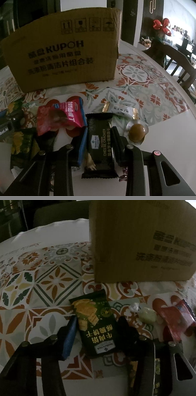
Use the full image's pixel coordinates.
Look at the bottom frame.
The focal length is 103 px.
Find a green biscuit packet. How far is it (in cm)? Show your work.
Position in the image: (94, 325)
Opposite edges: (79, 329), (115, 318)
Apparent size = √((115 − 79)² + (329 − 318)²) = 38 px
Physical size ≈ 4.3 cm
Depth = focal length × physical size / apparent size = 103 × 4.3 / 38 = 11.7 cm
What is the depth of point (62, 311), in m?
0.133
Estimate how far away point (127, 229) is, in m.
0.088
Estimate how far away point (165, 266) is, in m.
0.137
